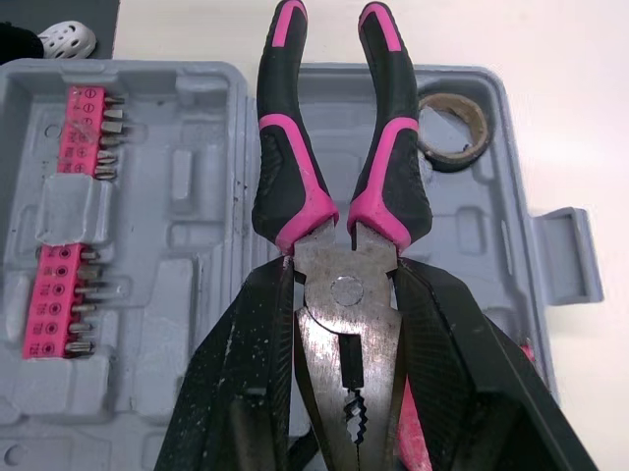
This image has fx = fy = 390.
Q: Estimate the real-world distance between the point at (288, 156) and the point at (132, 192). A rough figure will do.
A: Roughly 11 centimetres
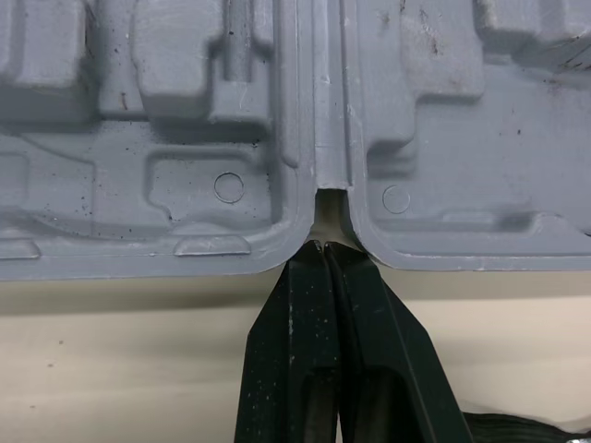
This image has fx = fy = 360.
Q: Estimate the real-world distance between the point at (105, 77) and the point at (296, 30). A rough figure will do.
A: Roughly 5 centimetres
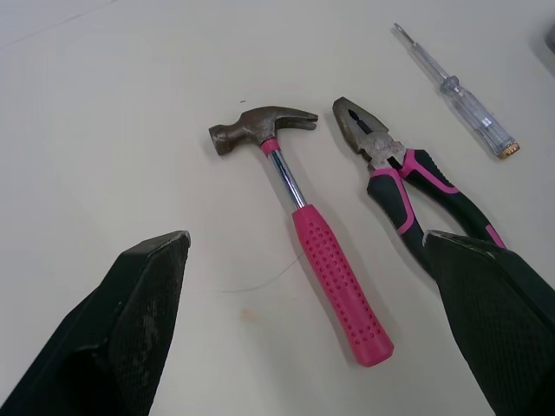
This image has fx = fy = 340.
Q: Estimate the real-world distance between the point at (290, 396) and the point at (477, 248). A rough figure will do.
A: Roughly 17 centimetres
